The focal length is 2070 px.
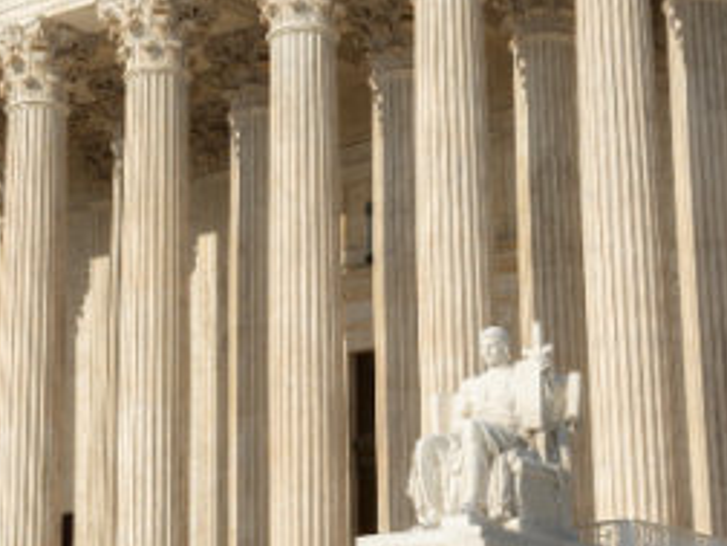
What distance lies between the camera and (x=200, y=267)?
138 ft

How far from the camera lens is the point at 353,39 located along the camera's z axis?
38.3 metres

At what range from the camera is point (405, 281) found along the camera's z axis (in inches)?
1378

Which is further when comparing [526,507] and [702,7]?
[702,7]

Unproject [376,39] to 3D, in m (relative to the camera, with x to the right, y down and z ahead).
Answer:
(0.24, -4.18, 36.95)

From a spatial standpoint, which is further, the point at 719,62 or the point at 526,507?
the point at 719,62

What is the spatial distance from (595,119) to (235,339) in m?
11.1

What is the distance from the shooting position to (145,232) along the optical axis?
34.6m

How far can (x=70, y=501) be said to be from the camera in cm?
4357

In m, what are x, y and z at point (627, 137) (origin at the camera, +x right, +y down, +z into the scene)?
(3.69, -1.91, 29.26)

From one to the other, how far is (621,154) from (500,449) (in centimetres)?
813

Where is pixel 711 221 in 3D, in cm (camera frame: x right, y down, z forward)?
(509, -77, 3079)

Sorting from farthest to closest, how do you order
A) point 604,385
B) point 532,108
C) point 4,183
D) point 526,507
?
1. point 4,183
2. point 532,108
3. point 604,385
4. point 526,507

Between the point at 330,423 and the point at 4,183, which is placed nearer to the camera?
the point at 330,423

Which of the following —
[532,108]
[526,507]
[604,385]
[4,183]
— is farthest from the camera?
[4,183]

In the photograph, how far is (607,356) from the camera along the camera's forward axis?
2869cm

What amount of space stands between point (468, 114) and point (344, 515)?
6.44 metres

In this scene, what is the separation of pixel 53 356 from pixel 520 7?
33.2 feet

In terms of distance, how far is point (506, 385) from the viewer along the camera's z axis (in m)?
23.2

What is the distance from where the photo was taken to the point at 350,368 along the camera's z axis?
135 ft

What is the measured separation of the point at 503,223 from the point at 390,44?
4.37 meters

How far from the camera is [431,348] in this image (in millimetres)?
30236

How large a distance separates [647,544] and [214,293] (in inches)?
765
